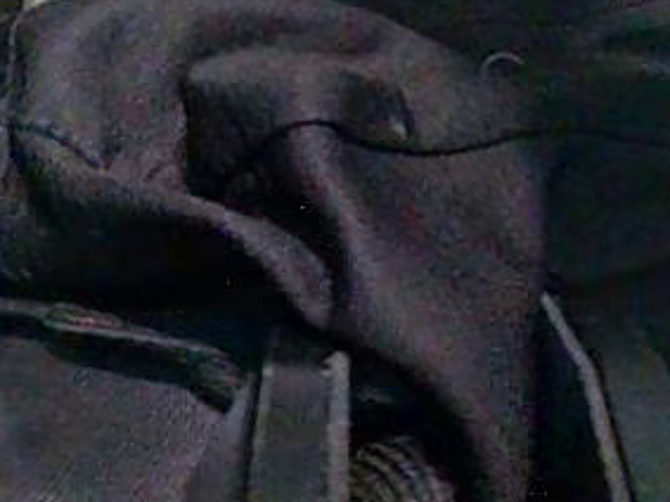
Let me know the depth of the black garment @ (171,245).
Options: 10.3 cm | 6.7 cm | 2.9 cm | 4.4 cm
10.3 cm
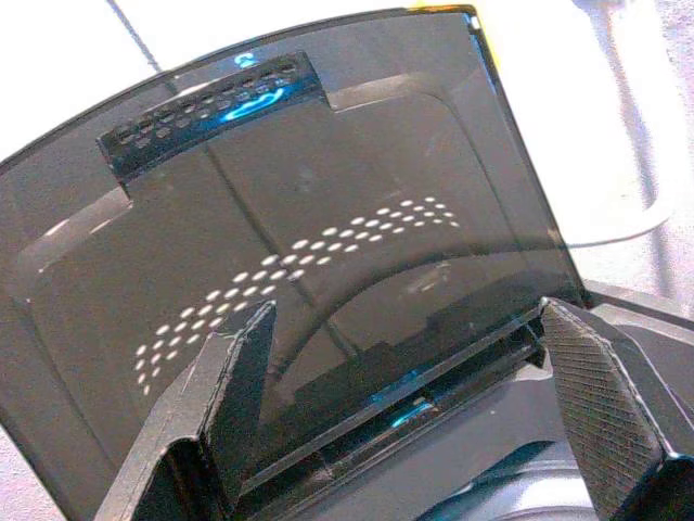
Let me know the depth of the lid @ (325,249).
Options: 32.3 cm | 98.8 cm | 56.4 cm | 172.8 cm
32.3 cm
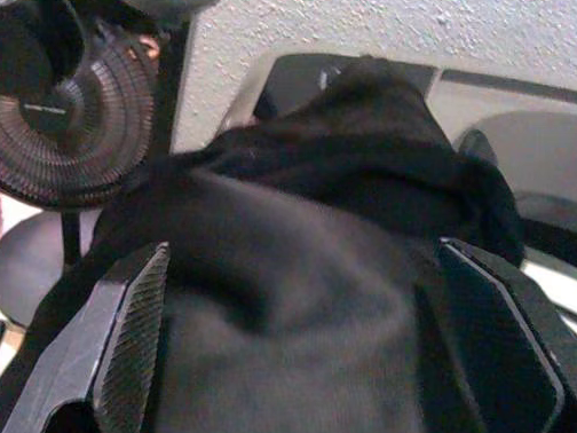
Let me know the depth of the standing fan @ (64,123).
Options: 69.0 cm | 43.1 cm
69.0 cm
